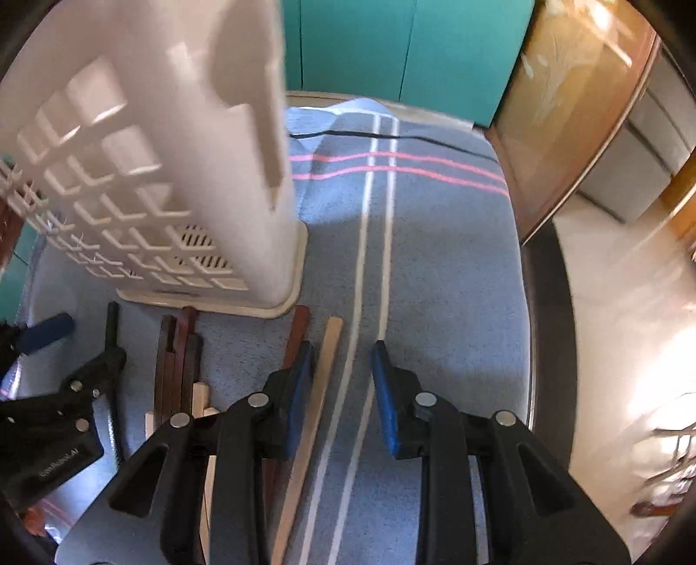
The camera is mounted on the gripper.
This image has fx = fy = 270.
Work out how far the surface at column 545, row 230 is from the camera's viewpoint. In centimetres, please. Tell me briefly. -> Somewhere near 73.3 centimeters.
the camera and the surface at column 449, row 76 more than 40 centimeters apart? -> yes
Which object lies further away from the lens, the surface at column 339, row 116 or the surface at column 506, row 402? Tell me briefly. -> The surface at column 339, row 116 is further away.
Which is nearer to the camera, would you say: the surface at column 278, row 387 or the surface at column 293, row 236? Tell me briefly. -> The closer one is the surface at column 278, row 387.
